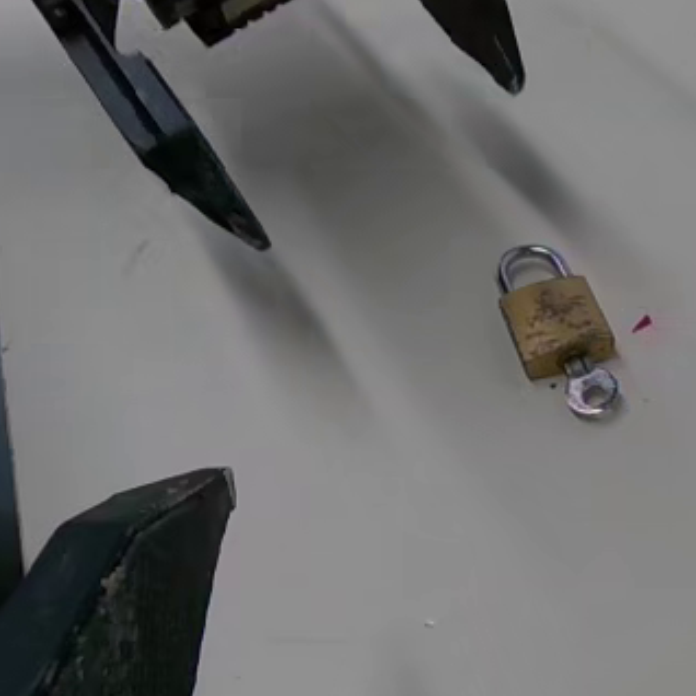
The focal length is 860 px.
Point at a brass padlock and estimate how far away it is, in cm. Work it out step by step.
Pixel: (554, 320)
Edges: (518, 352), (600, 310)
Apparent size = √((600 − 518)² + (352 − 310)²) = 92 px
True size ≈ 2.4 cm
Distance = focal length × true size / apparent size = 860 × 2.4 / 92 = 22.4 cm
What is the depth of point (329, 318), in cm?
24.2
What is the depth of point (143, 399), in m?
0.234
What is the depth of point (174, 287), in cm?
25.8
